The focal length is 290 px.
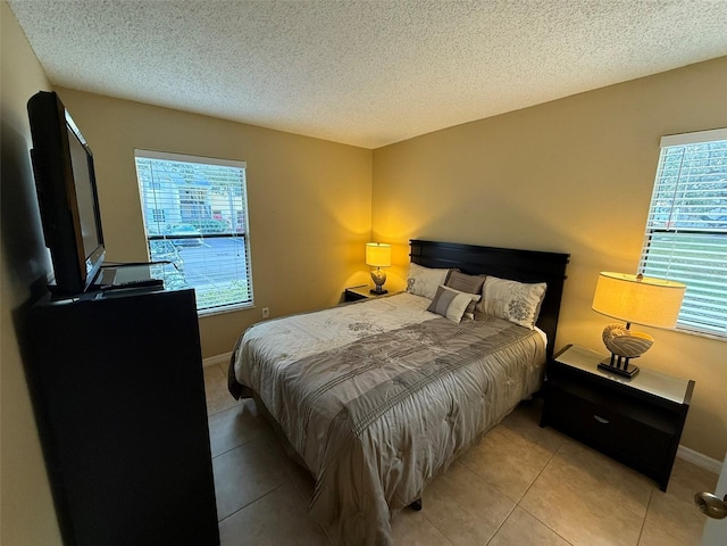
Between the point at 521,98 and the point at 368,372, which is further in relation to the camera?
the point at 521,98

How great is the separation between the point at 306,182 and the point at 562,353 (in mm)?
3025

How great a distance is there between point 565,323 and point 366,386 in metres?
1.90

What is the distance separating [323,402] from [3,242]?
4.23ft

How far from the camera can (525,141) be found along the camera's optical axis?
8.27 feet

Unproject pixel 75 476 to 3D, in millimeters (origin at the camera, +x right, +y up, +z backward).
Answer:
(-1017, -716, -1021)

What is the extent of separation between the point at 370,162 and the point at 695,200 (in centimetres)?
314

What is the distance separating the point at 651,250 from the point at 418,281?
1.83 meters

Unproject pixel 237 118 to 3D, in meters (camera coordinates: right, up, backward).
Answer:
(-1.21, 1.48, -2.79)

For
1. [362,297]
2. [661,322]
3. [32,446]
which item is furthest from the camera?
[362,297]

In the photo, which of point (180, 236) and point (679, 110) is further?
point (180, 236)

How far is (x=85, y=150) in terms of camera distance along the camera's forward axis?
1.41m

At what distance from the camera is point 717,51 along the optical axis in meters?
1.63

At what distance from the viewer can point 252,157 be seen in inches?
118

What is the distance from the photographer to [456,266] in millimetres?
3082

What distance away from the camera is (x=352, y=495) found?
125 centimetres

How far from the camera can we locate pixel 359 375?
5.17 feet

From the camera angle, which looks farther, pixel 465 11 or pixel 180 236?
pixel 180 236

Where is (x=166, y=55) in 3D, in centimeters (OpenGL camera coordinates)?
(-116, 129, -171)

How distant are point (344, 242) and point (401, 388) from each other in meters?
2.69

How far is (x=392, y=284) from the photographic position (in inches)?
157

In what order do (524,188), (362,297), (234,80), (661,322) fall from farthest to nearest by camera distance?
(362,297)
(524,188)
(234,80)
(661,322)

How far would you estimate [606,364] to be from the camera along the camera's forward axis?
1985mm
